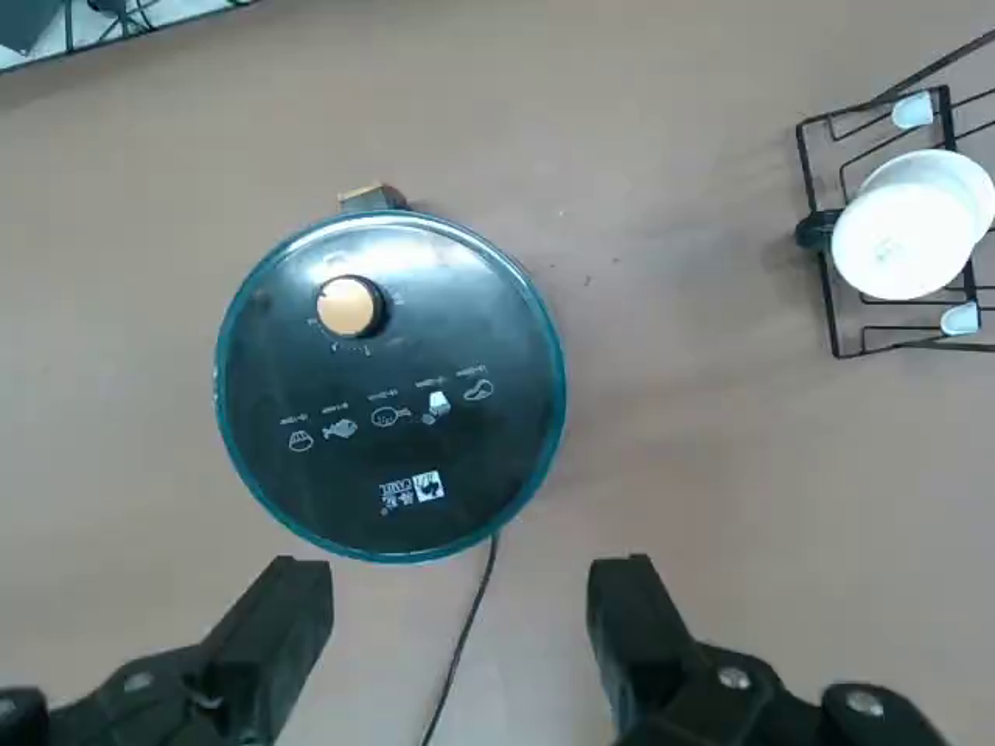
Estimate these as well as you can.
- is the knob thinner than 20 mm across
(Y/N)
- N
- Estimate the distance from the camera to the knob.
- 324 mm
